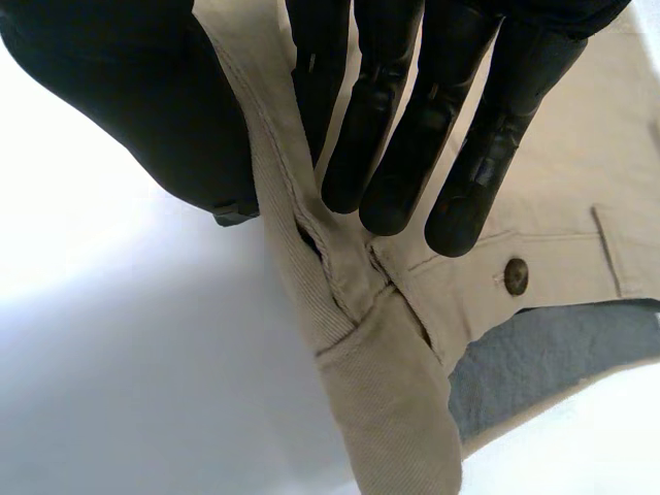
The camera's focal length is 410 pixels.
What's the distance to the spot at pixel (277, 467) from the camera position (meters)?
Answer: 0.149 m from the camera.
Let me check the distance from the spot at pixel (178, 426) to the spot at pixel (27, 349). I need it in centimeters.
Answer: Somewhere around 5.7 cm.
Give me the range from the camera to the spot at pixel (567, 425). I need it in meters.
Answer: It's 0.203 m away.
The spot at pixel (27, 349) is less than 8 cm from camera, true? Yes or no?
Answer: No
